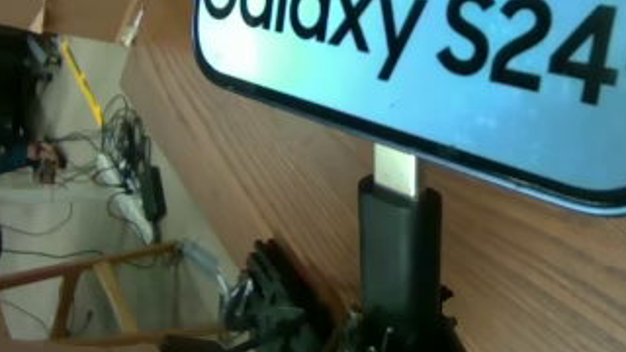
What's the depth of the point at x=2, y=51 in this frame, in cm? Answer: 384.0 centimeters
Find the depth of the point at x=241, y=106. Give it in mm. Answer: 662 millimeters
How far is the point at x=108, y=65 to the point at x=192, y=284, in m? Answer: 1.286 meters
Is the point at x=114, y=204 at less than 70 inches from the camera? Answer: no
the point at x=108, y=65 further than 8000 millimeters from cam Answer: no
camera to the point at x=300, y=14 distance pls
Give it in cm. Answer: 8.1 centimeters
